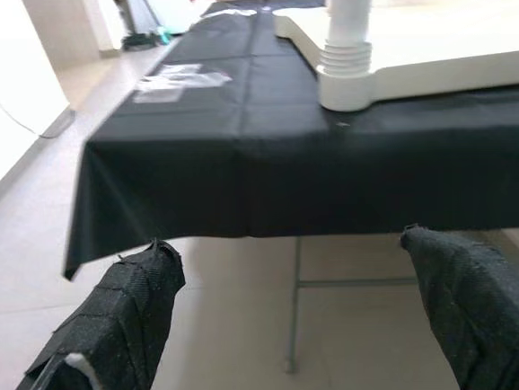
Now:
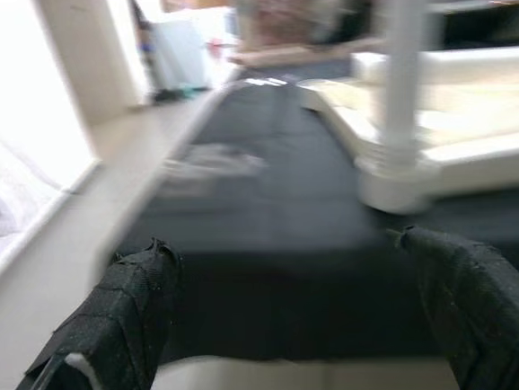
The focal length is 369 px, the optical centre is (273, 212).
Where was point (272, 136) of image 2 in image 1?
[242, 57]
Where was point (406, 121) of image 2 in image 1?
[357, 25]
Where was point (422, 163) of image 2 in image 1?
[369, 65]
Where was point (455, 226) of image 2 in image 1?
[393, 118]
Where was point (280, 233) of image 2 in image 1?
[244, 126]
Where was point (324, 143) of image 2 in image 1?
[290, 62]
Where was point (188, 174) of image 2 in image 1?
[161, 86]
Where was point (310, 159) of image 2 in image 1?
[276, 74]
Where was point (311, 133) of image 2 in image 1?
[279, 55]
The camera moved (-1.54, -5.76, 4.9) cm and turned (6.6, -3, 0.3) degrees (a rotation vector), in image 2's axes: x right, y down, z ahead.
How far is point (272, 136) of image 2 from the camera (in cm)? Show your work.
In image 1: (242, 57)
Lens distortion: small
Corrected for the turn = (242, 57) rotated by (-6.6, 3, -0.3) degrees = (262, 105)
Disparity in y = 105 - 136 = -31 px
Pixels from centre = 105 - 212 = -107 px
Depth = (focal length · move down - pixels from centre · move ahead) / disparity = (369 · (-5.76) - (-107) · 4.9) / (-31) = (-2125.44 - (-524.3)) / (-31) = -1601.14 / (-31) = 51.6 cm
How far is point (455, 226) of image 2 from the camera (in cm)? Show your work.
In image 1: (393, 118)
Lens distortion: small
Corrected for the turn = (393, 118) rotated by (-6.6, 3, -0.3) degrees = (411, 160)
Disparity in y = 160 - 226 = -66 px
Pixels from centre = 160 - 212 = -52 px
Depth = (focal length · move down - pixels from centre · move ahead) / disparity = (369 · (-5.76) - (-52) · 4.9) / (-66) = (-2125.44 - (-254.8)) / (-66) = -1870.64 / (-66) = 28.3 cm
